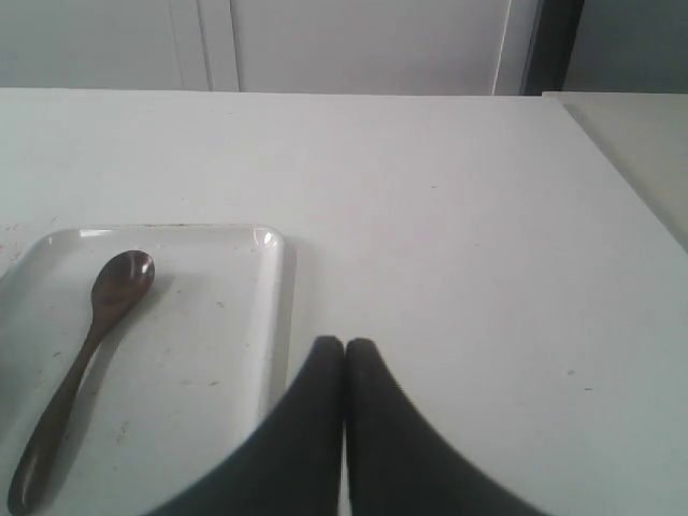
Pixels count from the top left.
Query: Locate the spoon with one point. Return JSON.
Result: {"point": [87, 342]}
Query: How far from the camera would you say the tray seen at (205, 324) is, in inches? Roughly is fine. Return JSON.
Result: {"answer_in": 15}
